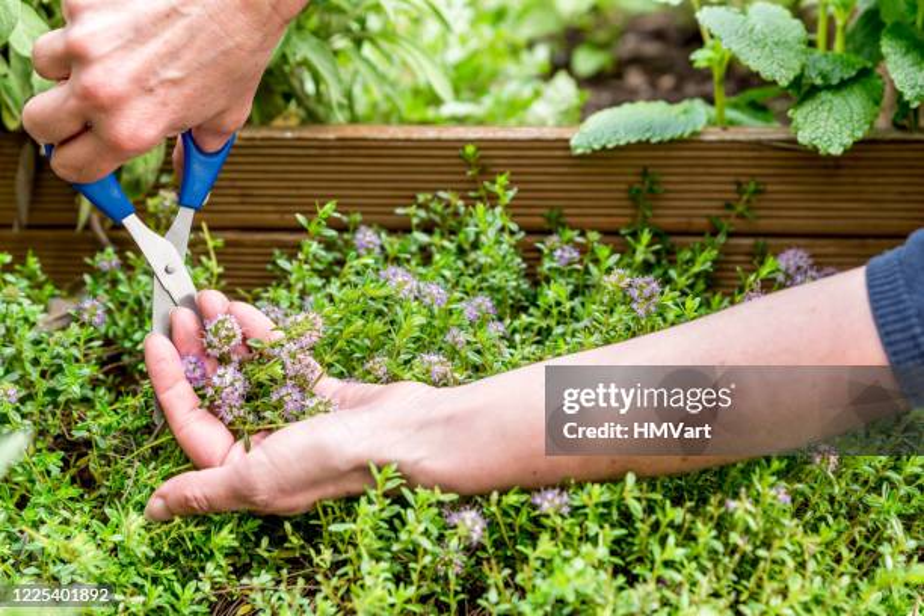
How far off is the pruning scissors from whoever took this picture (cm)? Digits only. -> 93.9
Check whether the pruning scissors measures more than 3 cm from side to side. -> yes
